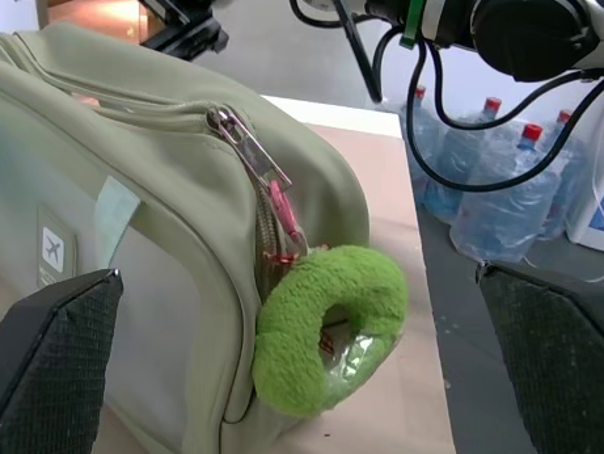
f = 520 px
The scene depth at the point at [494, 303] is 3.9 inches.
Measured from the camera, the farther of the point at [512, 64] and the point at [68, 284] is the point at [512, 64].
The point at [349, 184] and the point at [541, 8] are 6.9 inches apart.
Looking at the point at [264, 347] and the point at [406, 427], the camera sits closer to the point at [264, 347].
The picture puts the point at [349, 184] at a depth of 8.5 inches.
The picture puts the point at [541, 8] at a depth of 11.9 inches.
